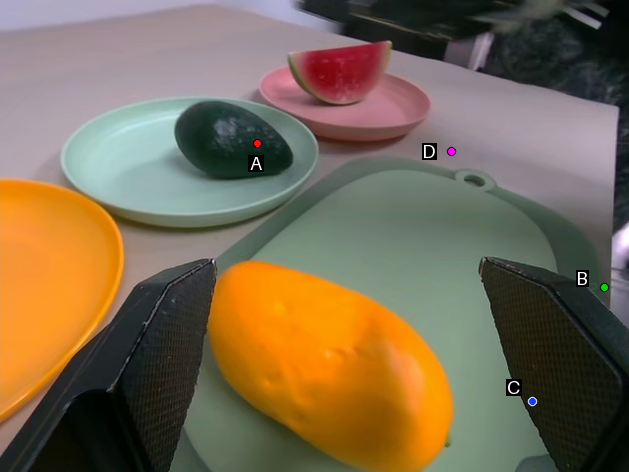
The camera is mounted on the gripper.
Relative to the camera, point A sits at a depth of 28.6 centimeters.
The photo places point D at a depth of 37.6 centimeters.
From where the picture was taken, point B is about 24.1 centimeters away.
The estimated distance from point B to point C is 21.4 centimeters.
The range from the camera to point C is 7.8 centimeters.
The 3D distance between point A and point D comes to 19.7 centimeters.
